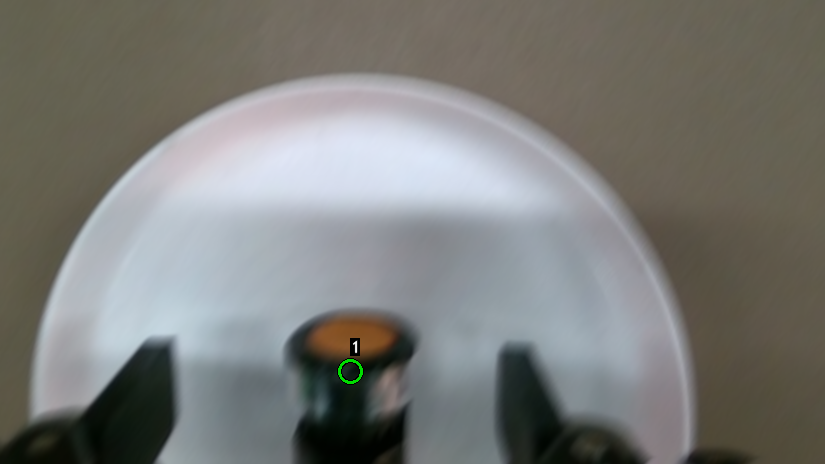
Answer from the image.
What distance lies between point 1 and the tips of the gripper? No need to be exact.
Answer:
6 mm.
